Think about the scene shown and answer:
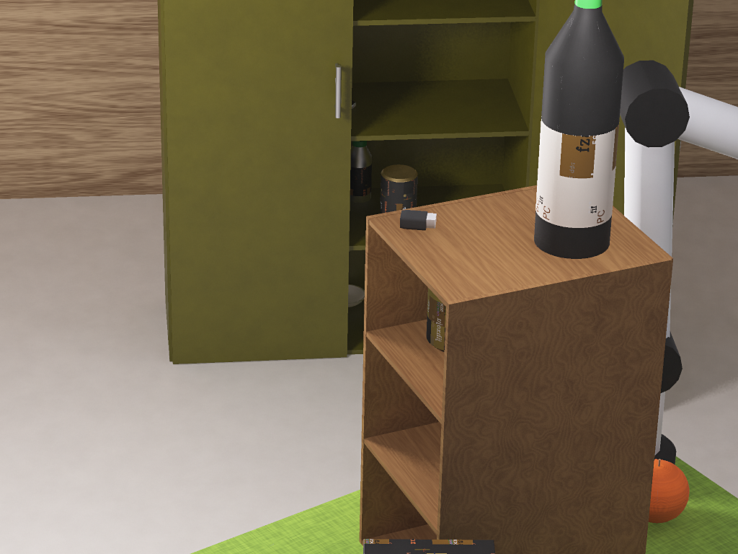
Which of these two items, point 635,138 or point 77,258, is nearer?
point 635,138

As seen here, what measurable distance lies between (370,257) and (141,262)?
2.33 metres

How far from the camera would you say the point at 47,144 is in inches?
205.49

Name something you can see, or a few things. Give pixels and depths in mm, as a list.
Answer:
- plug (417,220): 2682 mm

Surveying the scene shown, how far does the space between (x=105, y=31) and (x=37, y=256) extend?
0.52 meters

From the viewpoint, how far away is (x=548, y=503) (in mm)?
2731

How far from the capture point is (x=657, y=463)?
2974 millimetres

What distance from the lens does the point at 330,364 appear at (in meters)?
4.65

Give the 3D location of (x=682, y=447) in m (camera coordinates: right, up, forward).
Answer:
(0.601, -0.327, 4.409)

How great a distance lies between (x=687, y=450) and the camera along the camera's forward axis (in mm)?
4401

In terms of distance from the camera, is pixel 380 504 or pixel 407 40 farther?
pixel 407 40

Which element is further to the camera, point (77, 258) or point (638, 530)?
point (77, 258)

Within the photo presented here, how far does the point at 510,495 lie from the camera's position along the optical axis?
2.70 meters

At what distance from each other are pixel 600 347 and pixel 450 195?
2.14m

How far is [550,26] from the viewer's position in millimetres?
4362

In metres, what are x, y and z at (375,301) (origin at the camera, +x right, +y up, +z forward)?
(0.008, -0.029, 2.772)

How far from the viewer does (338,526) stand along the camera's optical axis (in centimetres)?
297.0

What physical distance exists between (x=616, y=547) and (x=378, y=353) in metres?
0.38
